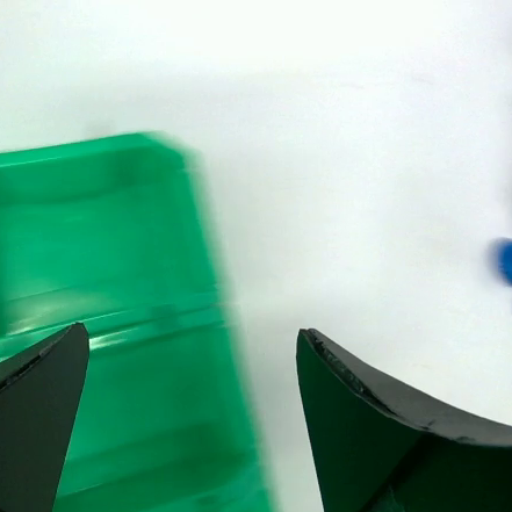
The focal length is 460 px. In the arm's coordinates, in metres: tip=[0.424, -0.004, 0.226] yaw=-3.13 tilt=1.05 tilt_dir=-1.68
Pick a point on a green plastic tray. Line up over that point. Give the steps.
Green plastic tray: pixel (13, 246)
Where the gripper would land: (145, 346)
Error right in the picture ≈ -0.102 m
Error up in the picture ≈ 0.072 m
Picture right, in the arm's axes = (cos(yaw), sin(yaw)) = (cos(-3.13), sin(-3.13)) = (-1.000, -0.012)
Picture up, in the arm's axes = (-sin(yaw), cos(yaw)) = (0.012, -1.000)
Move = error right × picture right + error up × picture up = -0.102 × (-1.000, -0.012) + 0.072 × (0.012, -1.000) = (0.103, -0.071) m
New position = tip + move = (0.424, -0.004) + (0.103, -0.071) = (0.527, -0.075) m
Length of the move = √(0.103² + (-0.071)²) = 0.125 m
Lined up already (within 0.02 m)? 0.125 ≥ 0.02, so no
